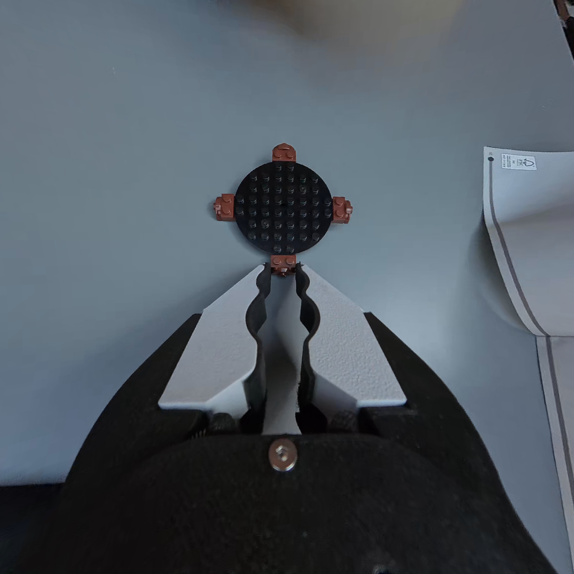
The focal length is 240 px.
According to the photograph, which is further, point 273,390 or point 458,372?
point 458,372

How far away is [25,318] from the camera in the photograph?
0.413 ft

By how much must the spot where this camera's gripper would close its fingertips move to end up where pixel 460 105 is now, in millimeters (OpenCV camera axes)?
(167, -160, 76)

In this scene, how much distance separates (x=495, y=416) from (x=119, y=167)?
29.6 cm

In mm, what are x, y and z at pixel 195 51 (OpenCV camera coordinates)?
(-71, -184, 189)

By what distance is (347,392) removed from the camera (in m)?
0.07

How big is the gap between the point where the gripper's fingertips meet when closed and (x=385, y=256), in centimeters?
7.7

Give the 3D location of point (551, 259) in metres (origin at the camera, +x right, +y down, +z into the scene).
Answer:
(0.170, -0.018, 0.155)

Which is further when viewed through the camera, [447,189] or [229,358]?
[447,189]

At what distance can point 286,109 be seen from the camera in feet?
0.63

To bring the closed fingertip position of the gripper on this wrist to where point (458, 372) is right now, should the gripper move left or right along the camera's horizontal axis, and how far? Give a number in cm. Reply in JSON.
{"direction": "right", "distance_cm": 11.8}

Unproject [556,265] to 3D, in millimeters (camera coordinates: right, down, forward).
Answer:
(171, -14, 153)

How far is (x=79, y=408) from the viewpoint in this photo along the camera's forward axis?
0.397 ft

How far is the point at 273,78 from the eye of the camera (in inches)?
7.73

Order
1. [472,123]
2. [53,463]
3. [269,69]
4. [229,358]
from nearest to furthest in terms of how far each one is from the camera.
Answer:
[229,358]
[53,463]
[269,69]
[472,123]

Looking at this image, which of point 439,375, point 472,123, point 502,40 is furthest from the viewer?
point 502,40

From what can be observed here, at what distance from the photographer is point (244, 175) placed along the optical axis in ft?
0.56

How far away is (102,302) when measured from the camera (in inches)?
5.29

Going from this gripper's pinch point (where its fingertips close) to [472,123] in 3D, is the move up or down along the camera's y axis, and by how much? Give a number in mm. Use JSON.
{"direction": "up", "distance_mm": 141}

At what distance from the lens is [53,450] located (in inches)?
4.53

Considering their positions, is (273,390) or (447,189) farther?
(447,189)

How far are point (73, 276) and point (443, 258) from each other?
9.59 inches

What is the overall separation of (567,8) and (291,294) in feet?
1.78

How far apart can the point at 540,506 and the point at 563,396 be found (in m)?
0.07

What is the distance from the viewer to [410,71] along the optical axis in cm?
22.8

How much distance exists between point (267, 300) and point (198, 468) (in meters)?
0.11

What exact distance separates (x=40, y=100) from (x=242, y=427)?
240mm
